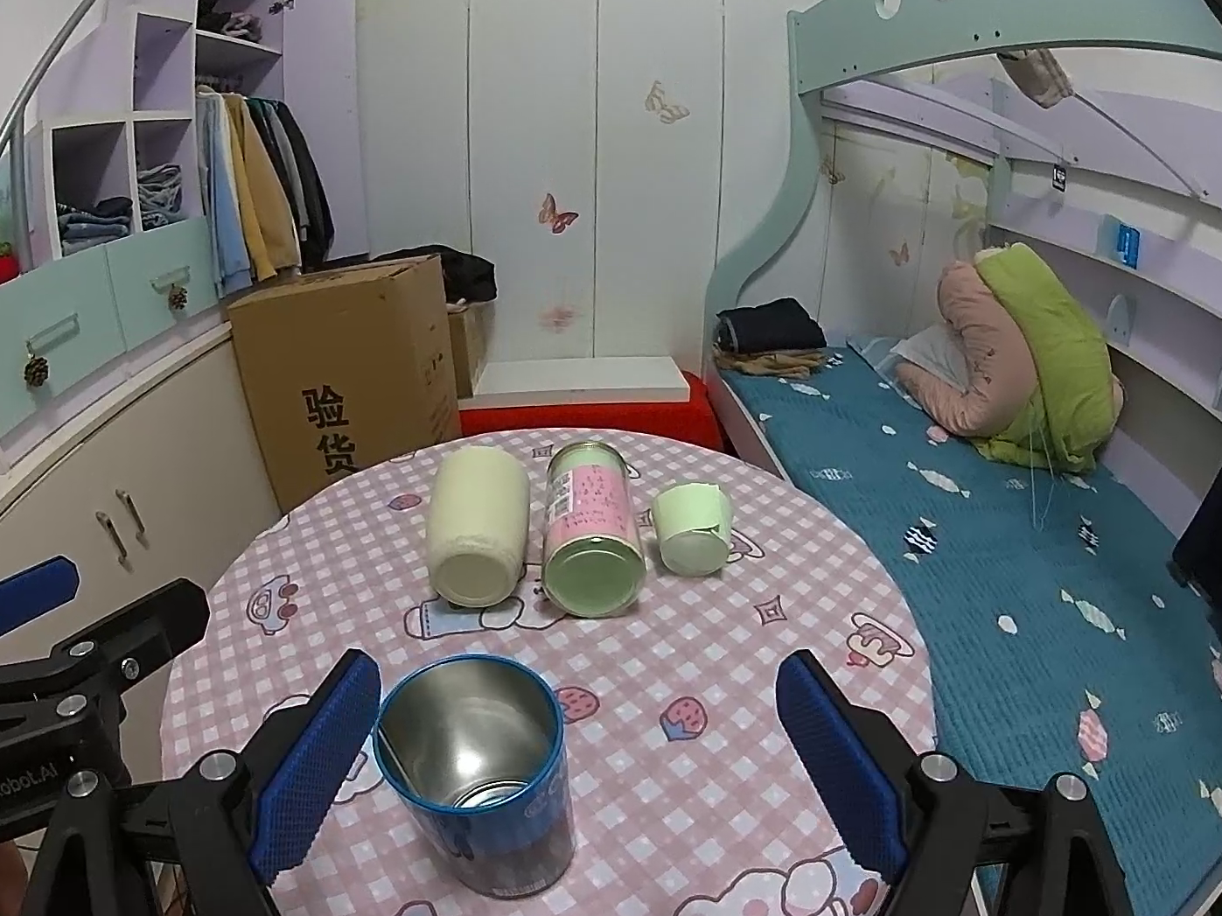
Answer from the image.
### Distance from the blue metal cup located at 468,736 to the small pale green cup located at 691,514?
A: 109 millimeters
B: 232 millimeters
B

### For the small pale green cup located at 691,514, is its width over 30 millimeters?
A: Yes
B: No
A

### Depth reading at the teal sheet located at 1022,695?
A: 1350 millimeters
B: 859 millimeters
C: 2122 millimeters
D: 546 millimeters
D

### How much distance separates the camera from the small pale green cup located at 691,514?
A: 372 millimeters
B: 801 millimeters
A

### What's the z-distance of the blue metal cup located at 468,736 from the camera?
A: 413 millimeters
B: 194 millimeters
B

